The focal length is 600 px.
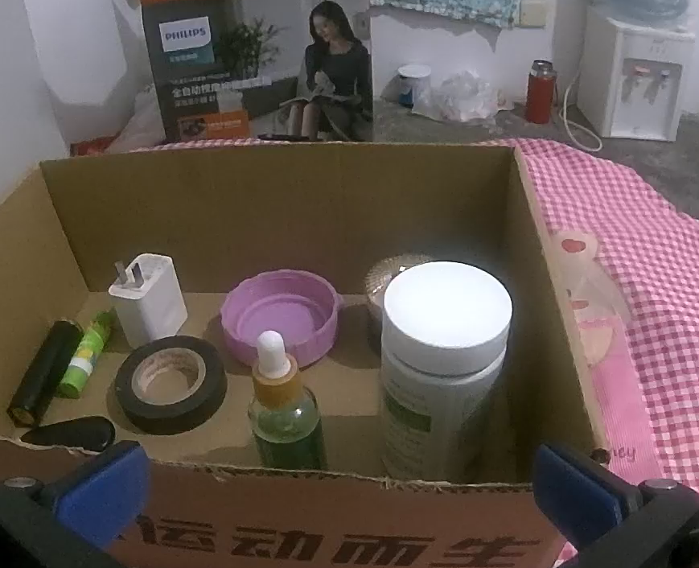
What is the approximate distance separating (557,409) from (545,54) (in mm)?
1698

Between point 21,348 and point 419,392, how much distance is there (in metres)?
0.250

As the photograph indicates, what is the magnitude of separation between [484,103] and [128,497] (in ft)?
5.563

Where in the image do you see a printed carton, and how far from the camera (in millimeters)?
[259,56], 1077 millimeters

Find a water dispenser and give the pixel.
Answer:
[640, 20]

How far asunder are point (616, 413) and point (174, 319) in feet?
0.902

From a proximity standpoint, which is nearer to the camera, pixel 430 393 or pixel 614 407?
pixel 430 393

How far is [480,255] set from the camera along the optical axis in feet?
1.199

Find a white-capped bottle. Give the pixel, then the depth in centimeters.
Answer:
(441, 371), 22.6 centimeters

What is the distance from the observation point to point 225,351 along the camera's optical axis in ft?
1.189

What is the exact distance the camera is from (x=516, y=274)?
0.997 ft

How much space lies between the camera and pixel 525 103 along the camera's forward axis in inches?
64.66

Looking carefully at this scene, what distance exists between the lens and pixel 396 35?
1.659 metres

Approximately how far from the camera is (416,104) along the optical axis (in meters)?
1.697

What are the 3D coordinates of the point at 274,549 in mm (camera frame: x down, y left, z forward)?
(101, 28, 213)

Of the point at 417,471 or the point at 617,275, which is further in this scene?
the point at 617,275

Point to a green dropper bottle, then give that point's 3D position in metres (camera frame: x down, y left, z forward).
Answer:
(287,414), at (0.055, 0.026, 0.250)

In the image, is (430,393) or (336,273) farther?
(336,273)

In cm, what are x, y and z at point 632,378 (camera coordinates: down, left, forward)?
(5.5, -16.8, 32.7)

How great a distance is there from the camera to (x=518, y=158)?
0.319 m

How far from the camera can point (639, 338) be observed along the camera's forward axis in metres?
0.349
